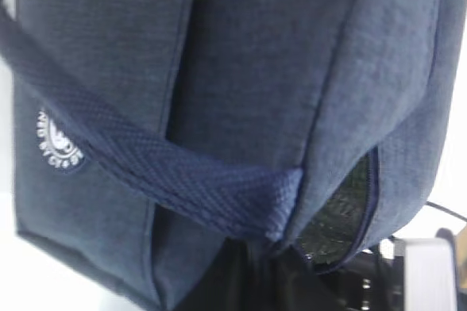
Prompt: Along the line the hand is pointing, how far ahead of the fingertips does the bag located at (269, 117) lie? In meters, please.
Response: 0.010 metres

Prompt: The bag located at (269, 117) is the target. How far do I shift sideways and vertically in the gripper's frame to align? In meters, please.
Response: right 0.003 metres, up 0.047 metres

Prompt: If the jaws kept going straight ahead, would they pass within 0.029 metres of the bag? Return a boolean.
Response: false

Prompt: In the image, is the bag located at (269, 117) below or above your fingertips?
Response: above

